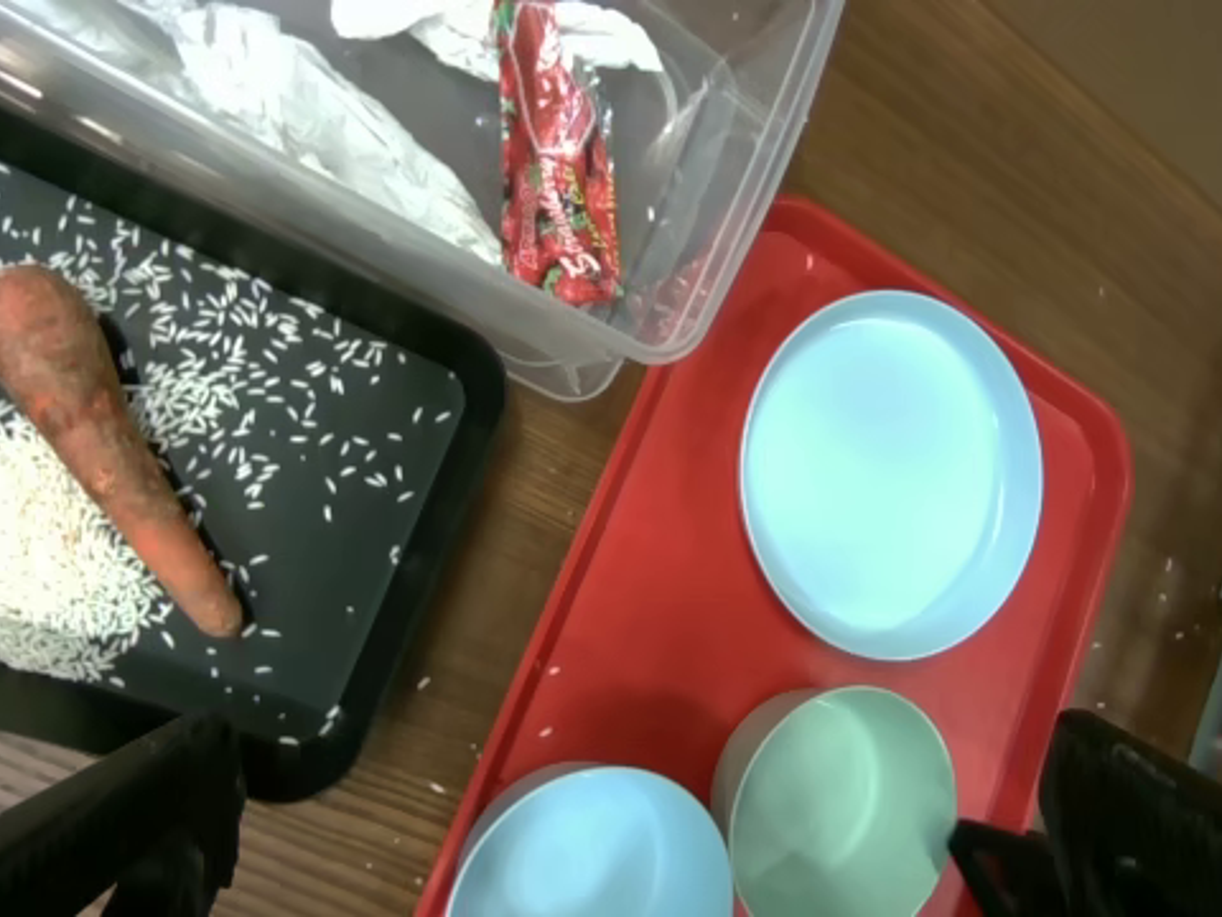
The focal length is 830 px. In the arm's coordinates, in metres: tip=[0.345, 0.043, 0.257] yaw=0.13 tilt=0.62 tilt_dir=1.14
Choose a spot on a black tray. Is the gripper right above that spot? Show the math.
Black tray: pixel (355, 607)
Where the gripper would land: (419, 580)
Gap right in the image ≈ -0.024 m
Gap up in the image ≈ -0.012 m
Image right, in the arm's axes = (cos(yaw), sin(yaw)) = (cos(0.13), sin(0.13)) = (0.992, 0.130)
Image up, in the arm's axes = (-sin(yaw), cos(yaw)) = (-0.130, 0.992)
Move = gap right · image right + gap up · image up = -0.024 · (0.992, 0.130) + (-0.012) · (-0.130, 0.992) = (-0.022, -0.015) m
Target = tip + move = (0.345, 0.043) + (-0.022, -0.015) = (0.323, 0.028) m
Distance to move = √((-0.022)² + (-0.015)²) = 0.027 m
Lined up (within 0.02 m)? 0.027 ≥ 0.02, so no
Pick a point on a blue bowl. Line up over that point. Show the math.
Blue bowl: pixel (591, 841)
Where the gripper would land: (419, 580)
Gap right in the image ≈ 0.078 m
Gap up in the image ≈ -0.119 m
Image right, in the arm's axes = (cos(yaw), sin(yaw)) = (cos(0.13), sin(0.13)) = (0.992, 0.130)
Image up, in the arm's axes = (-sin(yaw), cos(yaw)) = (-0.130, 0.992)
Move = gap right · image right + gap up · image up = 0.078 · (0.992, 0.130) + (-0.119) · (-0.130, 0.992) = (0.093, -0.108) m
Target = tip + move = (0.345, 0.043) + (0.093, -0.108) = (0.438, -0.065) m
Distance to move = √(0.093² + (-0.108)²) = 0.143 m
Lined up already (within 0.02 m)? 0.143 ≥ 0.02, so no
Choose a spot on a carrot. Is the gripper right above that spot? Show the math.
Carrot: pixel (31, 327)
Where the gripper would land: (419, 580)
Gap right in the image ≈ -0.129 m
Gap up in the image ≈ 0.086 m
Image right, in the arm's axes = (cos(yaw), sin(yaw)) = (cos(0.13), sin(0.13)) = (0.992, 0.130)
Image up, in the arm's axes = (-sin(yaw), cos(yaw)) = (-0.130, 0.992)
Move = gap right · image right + gap up · image up = -0.129 · (0.992, 0.130) + 0.086 · (-0.130, 0.992) = (-0.139, 0.069) m
Target = tip + move = (0.345, 0.043) + (-0.139, 0.069) = (0.206, 0.112) m
Distance to move = √((-0.139)² + 0.069²) = 0.155 m
Lined up (within 0.02 m)? 0.155 ≥ 0.02, so no
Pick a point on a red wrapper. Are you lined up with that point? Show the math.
Red wrapper: pixel (558, 225)
Where the gripper would land: (419, 580)
Gap right in the image ≈ 0.054 m
Gap up in the image ≈ 0.151 m
Image right, in the arm's axes = (cos(yaw), sin(yaw)) = (cos(0.13), sin(0.13)) = (0.992, 0.130)
Image up, in the arm's axes = (-sin(yaw), cos(yaw)) = (-0.130, 0.992)
Move = gap right · image right + gap up · image up = 0.054 · (0.992, 0.130) + 0.151 · (-0.130, 0.992) = (0.034, 0.157) m
Target = tip + move = (0.345, 0.043) + (0.034, 0.157) = (0.379, 0.200) m
Distance to move = √(0.034² + 0.157²) = 0.161 m
Lined up (within 0.02 m)? 0.161 ≥ 0.02, so no
